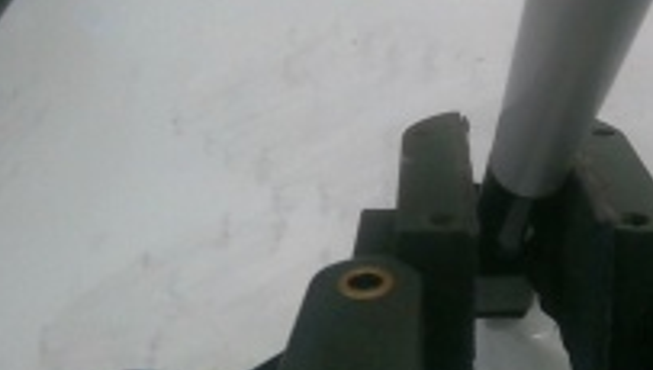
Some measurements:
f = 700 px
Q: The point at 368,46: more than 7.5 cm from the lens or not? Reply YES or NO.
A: YES
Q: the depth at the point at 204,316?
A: 16.2 cm
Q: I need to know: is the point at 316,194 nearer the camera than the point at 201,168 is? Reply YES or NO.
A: YES
